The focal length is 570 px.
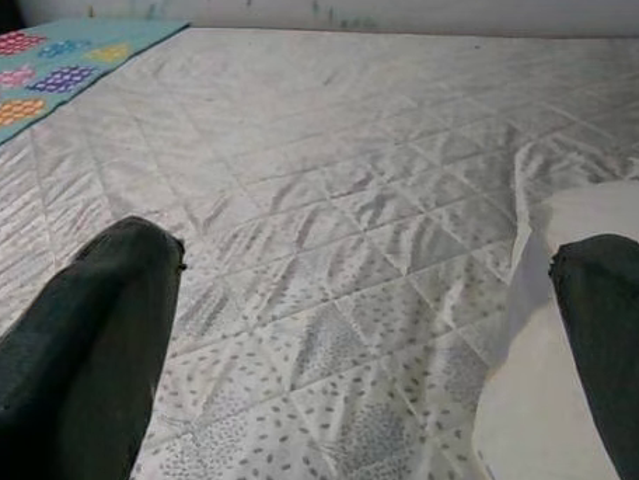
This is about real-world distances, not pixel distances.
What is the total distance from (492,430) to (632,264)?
0.346m

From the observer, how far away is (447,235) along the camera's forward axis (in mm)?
733

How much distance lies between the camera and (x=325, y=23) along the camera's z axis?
1404 mm

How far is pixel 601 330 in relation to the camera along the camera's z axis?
88 mm

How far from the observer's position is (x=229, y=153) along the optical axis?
3.078ft

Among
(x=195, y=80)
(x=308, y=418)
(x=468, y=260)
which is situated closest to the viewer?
(x=308, y=418)

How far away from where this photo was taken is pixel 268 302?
25.90 inches

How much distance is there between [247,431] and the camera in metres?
0.527

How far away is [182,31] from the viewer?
1.469 m

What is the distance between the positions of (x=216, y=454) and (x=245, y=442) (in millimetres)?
27

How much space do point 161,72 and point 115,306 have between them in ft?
4.187

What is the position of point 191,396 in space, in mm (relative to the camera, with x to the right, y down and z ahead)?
(-124, 152, 563)

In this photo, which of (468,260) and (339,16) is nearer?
(468,260)

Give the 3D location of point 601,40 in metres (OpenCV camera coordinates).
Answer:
(0.591, -0.417, 1.185)

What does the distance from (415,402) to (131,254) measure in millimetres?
498

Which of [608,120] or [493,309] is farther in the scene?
[608,120]

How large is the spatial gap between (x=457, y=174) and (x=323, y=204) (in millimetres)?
206

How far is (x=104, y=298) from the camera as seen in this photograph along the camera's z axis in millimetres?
72

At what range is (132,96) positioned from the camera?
1.166m

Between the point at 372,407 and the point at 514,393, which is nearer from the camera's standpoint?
the point at 514,393

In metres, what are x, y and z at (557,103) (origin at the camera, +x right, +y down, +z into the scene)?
(0.414, -0.237, 0.991)

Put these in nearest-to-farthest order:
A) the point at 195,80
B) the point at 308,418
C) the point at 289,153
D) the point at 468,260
the point at 308,418, the point at 468,260, the point at 289,153, the point at 195,80

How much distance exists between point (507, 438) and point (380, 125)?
68.0 centimetres
